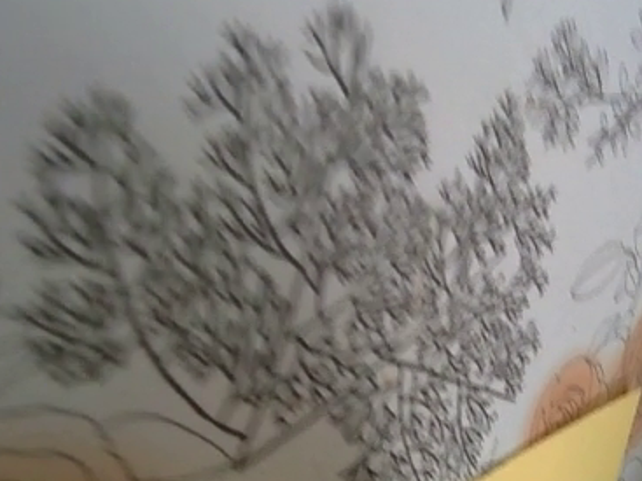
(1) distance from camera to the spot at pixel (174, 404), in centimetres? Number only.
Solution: 6.5
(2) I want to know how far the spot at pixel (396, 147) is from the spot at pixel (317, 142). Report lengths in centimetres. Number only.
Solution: 1.2
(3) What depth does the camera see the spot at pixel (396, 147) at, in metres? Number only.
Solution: 0.079
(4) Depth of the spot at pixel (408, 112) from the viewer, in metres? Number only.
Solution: 0.079
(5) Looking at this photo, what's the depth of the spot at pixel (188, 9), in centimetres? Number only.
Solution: 5.8
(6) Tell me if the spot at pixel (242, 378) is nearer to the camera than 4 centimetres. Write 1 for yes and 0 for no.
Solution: 0
